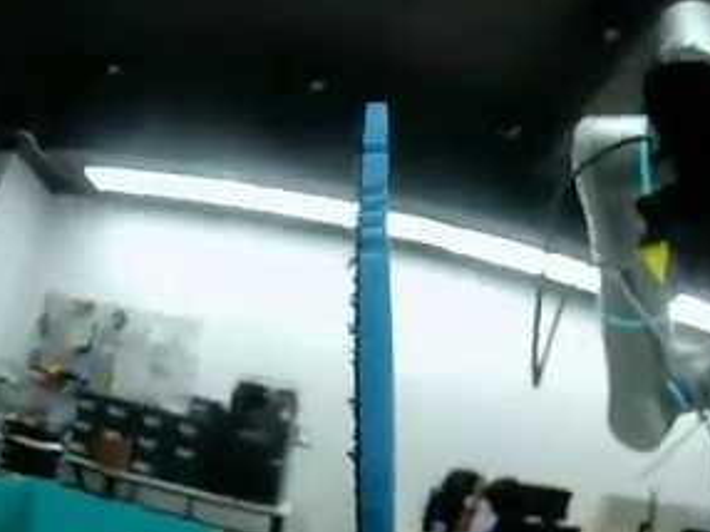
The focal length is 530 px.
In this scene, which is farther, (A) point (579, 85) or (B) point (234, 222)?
(B) point (234, 222)

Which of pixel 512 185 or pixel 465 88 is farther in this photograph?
pixel 512 185

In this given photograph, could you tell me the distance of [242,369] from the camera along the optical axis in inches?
124.34

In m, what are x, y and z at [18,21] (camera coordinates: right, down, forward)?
(-2.132, -1.723, 2.621)

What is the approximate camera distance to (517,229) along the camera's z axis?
10.247 ft

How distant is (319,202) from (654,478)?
2925 millimetres

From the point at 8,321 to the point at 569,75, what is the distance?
156.40 inches

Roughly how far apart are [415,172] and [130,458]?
2.412 metres

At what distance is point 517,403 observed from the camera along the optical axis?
319.1 centimetres

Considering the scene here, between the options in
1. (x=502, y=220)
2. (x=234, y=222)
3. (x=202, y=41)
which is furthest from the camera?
(x=234, y=222)

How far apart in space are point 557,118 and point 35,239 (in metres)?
3.653

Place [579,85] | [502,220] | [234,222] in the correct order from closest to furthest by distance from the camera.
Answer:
[579,85]
[502,220]
[234,222]

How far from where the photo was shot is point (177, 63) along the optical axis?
3137 mm

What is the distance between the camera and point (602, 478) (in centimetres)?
302.6

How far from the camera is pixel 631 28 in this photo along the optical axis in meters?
1.954

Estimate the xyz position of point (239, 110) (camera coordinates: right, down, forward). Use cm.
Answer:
(-76.4, -106.4, 337.0)

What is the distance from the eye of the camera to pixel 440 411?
10.300 ft

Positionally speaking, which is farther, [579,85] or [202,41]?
[202,41]

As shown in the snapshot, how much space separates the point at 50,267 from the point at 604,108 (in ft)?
12.048

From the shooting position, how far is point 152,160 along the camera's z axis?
124.90 inches

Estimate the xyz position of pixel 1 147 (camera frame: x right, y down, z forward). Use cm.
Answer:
(-245.4, -97.8, 303.5)

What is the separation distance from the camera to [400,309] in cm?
337.2

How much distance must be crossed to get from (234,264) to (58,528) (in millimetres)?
2918
